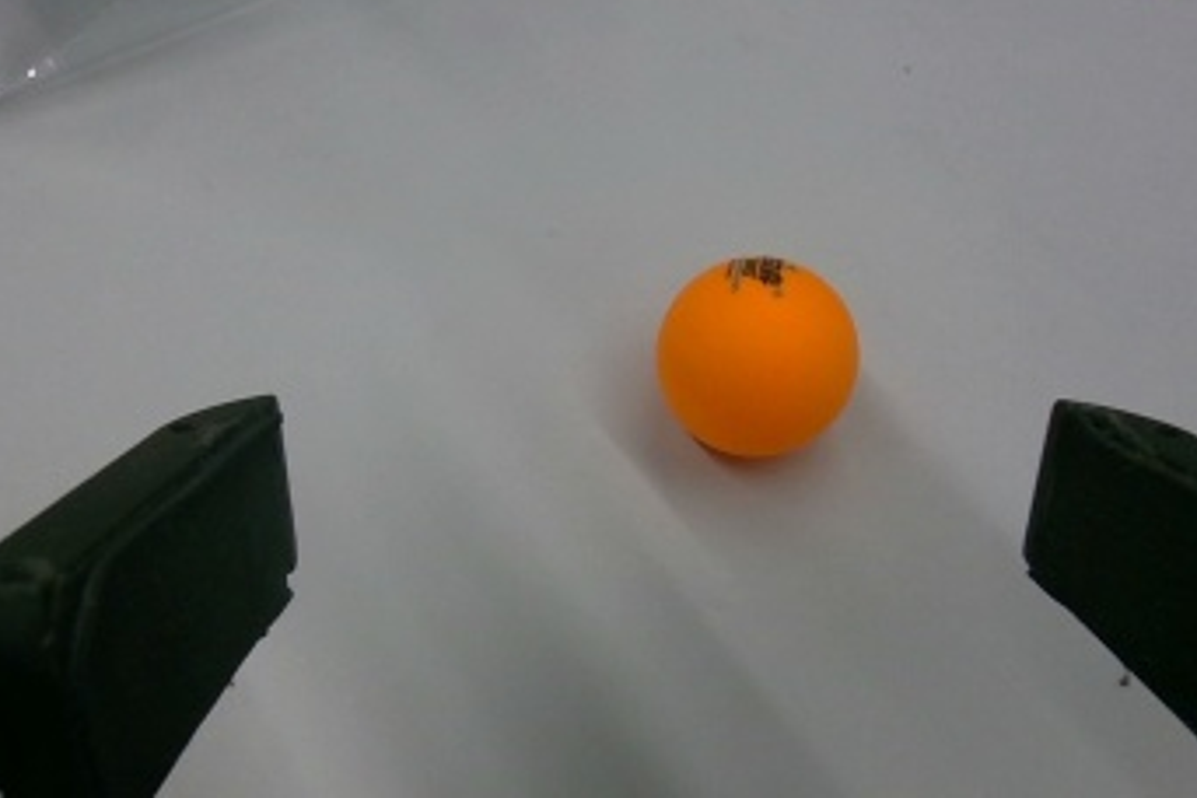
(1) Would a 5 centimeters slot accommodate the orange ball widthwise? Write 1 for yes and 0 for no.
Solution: 1
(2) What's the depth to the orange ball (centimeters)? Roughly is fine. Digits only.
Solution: 14
